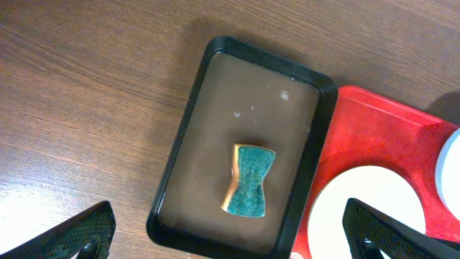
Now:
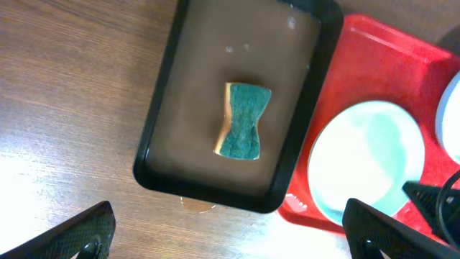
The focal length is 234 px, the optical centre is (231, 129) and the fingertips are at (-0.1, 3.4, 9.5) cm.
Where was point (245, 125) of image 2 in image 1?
[251, 184]
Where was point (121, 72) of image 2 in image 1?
[142, 133]
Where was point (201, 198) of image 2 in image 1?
[207, 255]
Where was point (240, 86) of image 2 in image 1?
[247, 148]
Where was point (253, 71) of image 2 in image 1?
[258, 134]
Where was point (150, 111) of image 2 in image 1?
[166, 169]
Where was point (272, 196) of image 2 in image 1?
[277, 252]
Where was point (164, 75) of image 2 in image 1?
[181, 135]
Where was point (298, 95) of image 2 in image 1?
[300, 156]
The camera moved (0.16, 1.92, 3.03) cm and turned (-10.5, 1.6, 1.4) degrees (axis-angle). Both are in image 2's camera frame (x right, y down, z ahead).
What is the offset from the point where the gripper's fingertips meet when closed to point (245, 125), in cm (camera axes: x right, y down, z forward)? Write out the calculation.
Match in image 1: (251, 184)
Lens distortion: small
With the camera's turn undone = (251, 184) rotated by (10.5, -1.6, -1.4) degrees = (245, 140)
Shift in y = 140 − 125 = 15 px
Pixels from centre = 140 − 129 = 11 px
Depth = (focal length × move down − pixels from centre × move ahead) ÷ shift = (234 × 1.92 − 11 × 3.03) ÷ 15 = (449.28 − 33.33) ÷ 15 = 415.95 ÷ 15 = 27.7 cm
Right of the camera = (x − centre x) × depth ÷ focal length = (245 − 231) × 27.7 ÷ 234 = 1.7 cm
Down from the camera = (y − centre y) × depth ÷ focal length = (125 − 129) × 27.7 ÷ 234 = -0.5 cm
From the fingertips = (right, down, depth) − fingertips = (1.7, -0.5, 27.7) − (-0.1, 3.4, 9.5) = (1.8, -3.9, 18.2) cm
Between the fingers? no
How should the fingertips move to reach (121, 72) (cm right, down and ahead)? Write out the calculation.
Match in image 1: (142, 133)
Lens distortion: small
With the camera's turn undone = (142, 133) rotated by (10.5, -1.6, -1.4) degrees = (133, 92)
Shift in y = 92 − 72 = 20 px
Pixels from centre = 92 − 129 = -37 px
Depth = (focal length × move down − pixels from centre × move ahead) ÷ shift = (234 × 1.92 − (-37) × 3.03) ÷ 20 = (449.28 − (-112.11)) ÷ 20 = 561.39 ÷ 20 = 28.1 cm
Right of the camera ≈ -13.4 cm
Down from the camera ≈ -7.0 cm
From the fingertips = (right, down, depth) − fingertips = (-13.4, -7.0, 28.1) − (-0.1, 3.4, 9.5) = (-13.3, -10.4, 18.6) cm
Between the fingers? no
